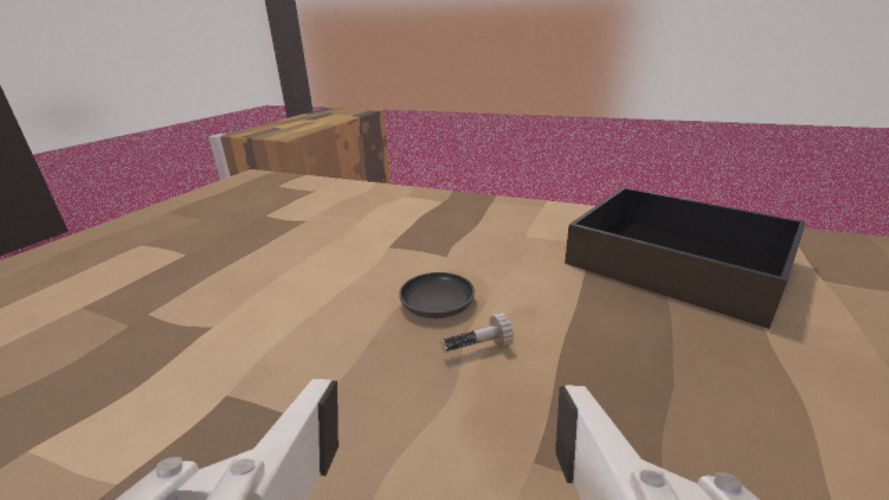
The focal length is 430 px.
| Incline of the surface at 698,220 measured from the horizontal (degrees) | 90° |
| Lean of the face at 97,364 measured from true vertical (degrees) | 90° |
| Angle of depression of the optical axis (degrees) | 27° |
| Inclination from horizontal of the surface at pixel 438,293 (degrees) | 0° |
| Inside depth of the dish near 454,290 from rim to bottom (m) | 0.007 m |
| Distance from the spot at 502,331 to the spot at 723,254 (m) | 0.213 m |
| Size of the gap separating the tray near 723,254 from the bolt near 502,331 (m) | 0.105 m |
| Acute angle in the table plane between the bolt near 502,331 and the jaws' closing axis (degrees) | 22° |
